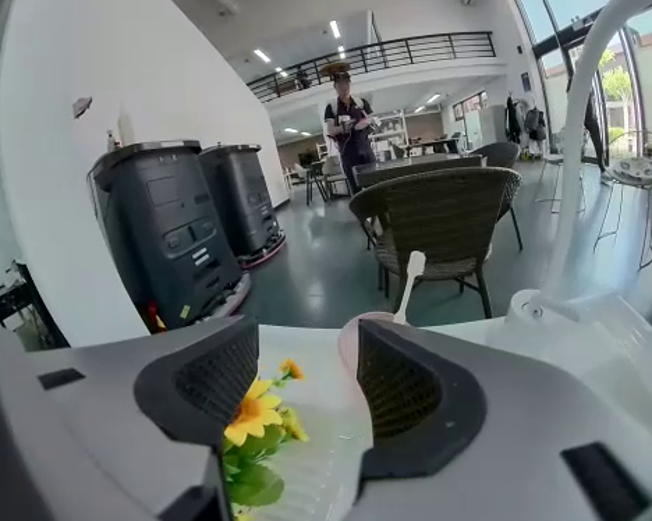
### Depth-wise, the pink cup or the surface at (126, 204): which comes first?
the pink cup

